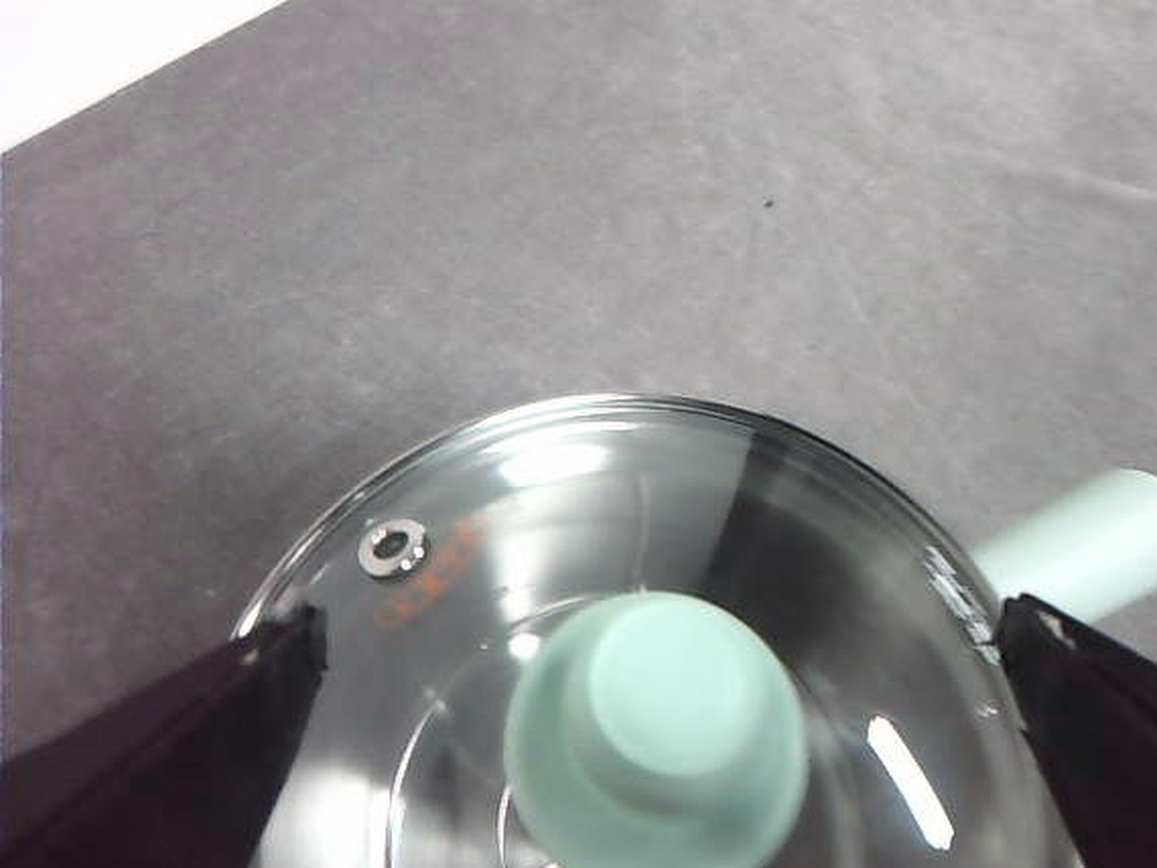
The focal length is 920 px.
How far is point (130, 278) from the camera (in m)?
0.393
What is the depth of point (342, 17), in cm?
50.7
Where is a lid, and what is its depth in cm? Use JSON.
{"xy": [457, 568], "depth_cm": 20.8}
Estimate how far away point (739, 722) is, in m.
0.131
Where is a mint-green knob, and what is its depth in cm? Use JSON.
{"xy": [656, 749], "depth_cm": 12.8}
